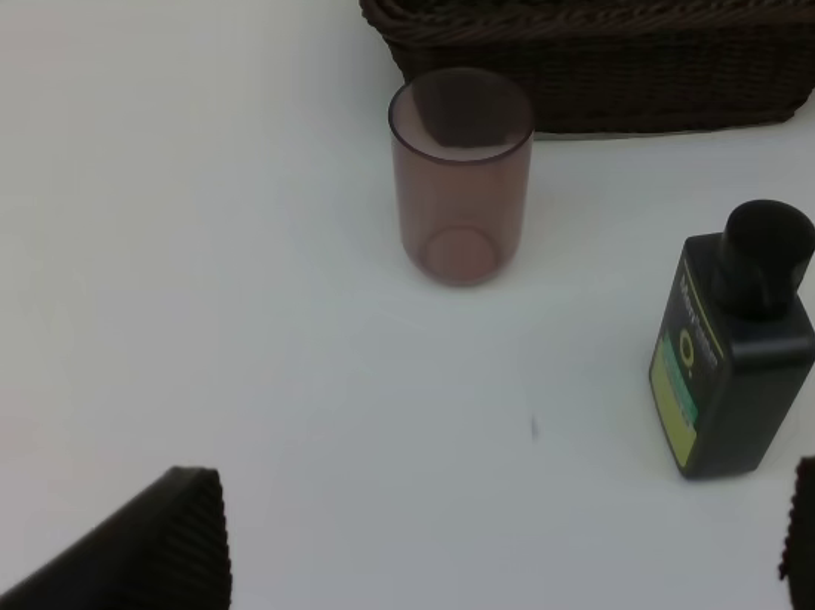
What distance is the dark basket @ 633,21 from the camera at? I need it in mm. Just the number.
463

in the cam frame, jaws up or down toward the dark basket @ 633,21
up

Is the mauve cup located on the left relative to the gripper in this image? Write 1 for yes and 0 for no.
1

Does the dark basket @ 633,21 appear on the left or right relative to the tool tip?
right

